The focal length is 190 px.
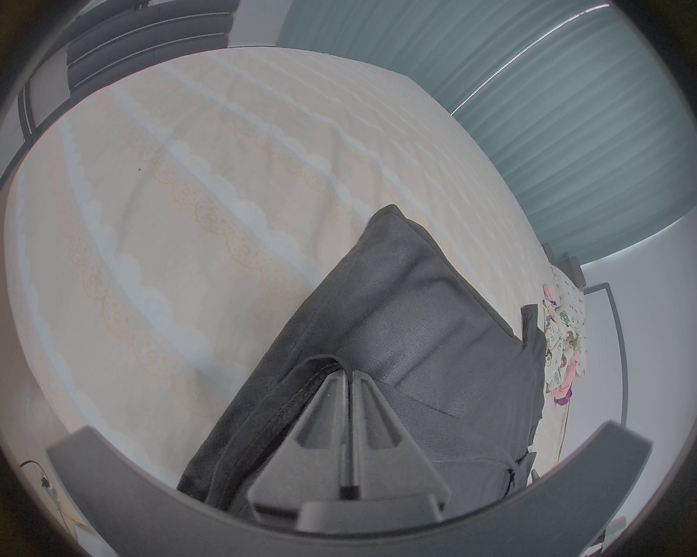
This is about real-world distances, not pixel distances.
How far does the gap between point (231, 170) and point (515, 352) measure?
15.94 inches

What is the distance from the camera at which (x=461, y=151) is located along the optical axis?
1.453 feet

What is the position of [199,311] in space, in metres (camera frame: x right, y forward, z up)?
(-0.076, 0.081, -0.017)

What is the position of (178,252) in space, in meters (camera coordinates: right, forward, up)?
(-0.094, 0.082, 0.015)

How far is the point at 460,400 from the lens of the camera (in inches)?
5.60

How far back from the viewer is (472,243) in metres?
0.254

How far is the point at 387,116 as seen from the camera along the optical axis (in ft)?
0.889

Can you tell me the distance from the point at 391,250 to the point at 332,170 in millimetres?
90

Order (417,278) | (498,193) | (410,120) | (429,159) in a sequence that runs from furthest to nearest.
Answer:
(498,193) → (410,120) → (429,159) → (417,278)

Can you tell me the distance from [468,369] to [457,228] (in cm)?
18.8

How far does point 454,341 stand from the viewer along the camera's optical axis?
15.8 cm

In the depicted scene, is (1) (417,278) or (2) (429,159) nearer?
(1) (417,278)

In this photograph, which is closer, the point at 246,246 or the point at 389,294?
the point at 246,246

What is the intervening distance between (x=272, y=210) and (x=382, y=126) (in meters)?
0.253

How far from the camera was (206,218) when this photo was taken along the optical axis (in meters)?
0.094

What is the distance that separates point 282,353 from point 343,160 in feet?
0.577

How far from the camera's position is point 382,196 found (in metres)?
0.179

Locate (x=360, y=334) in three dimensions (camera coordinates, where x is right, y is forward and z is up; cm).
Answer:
(0.8, 11.9, -3.6)

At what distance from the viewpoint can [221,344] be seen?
0.268 ft

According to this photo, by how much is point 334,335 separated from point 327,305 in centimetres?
1.8

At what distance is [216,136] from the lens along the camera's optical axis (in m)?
0.110

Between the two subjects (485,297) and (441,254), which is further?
(485,297)

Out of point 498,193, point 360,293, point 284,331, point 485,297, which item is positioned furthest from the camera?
point 498,193
